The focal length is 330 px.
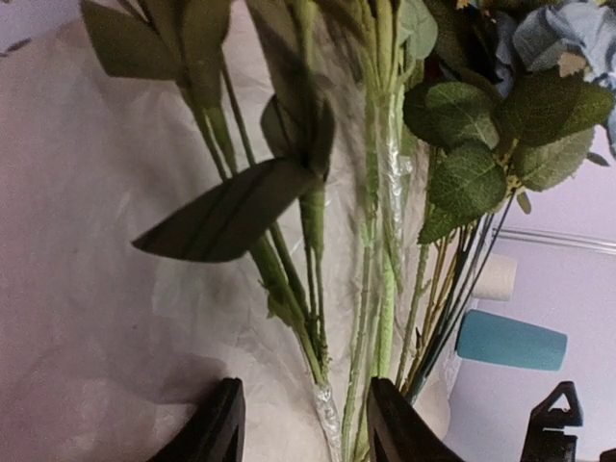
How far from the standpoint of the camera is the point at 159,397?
0.255 ft

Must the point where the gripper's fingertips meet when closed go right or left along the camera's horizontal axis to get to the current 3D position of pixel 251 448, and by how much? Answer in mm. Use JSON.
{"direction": "left", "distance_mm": 22}

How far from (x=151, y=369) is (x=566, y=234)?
104.4cm

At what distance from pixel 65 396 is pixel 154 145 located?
0.214 ft

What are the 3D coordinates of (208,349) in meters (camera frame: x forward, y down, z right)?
(0.091, 0.037, -0.029)

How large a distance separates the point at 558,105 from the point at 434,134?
0.208 feet

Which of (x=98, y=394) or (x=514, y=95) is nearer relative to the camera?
(x=98, y=394)

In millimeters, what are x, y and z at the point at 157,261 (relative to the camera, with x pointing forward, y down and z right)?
(77, 9, -37)

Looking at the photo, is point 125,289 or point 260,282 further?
point 260,282

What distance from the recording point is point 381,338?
0.602ft

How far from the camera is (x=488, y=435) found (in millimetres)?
625

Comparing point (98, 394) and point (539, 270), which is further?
point (539, 270)

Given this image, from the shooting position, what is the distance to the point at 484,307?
2.677ft

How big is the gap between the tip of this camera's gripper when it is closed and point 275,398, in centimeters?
3.2

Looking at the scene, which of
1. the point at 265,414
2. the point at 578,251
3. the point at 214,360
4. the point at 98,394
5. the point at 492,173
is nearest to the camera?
the point at 98,394

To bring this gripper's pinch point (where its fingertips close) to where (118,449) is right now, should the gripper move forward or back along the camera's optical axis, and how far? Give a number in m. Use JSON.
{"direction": "back", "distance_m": 0.028}

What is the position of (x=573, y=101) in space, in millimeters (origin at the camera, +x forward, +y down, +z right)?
(95, -51, 108)

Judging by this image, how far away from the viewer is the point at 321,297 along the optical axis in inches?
5.55

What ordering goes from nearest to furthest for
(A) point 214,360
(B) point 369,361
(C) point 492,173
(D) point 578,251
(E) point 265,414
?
1. (A) point 214,360
2. (E) point 265,414
3. (C) point 492,173
4. (B) point 369,361
5. (D) point 578,251

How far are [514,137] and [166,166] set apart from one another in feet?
0.47

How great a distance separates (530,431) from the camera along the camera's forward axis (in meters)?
0.26

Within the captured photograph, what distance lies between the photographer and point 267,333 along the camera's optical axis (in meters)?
0.11

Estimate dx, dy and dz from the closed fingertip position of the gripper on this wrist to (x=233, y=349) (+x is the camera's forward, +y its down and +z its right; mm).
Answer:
(6, -12, -24)

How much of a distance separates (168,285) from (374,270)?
4.40 inches

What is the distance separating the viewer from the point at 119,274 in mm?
69

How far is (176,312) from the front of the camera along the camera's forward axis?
82mm

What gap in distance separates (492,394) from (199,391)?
2.860 ft
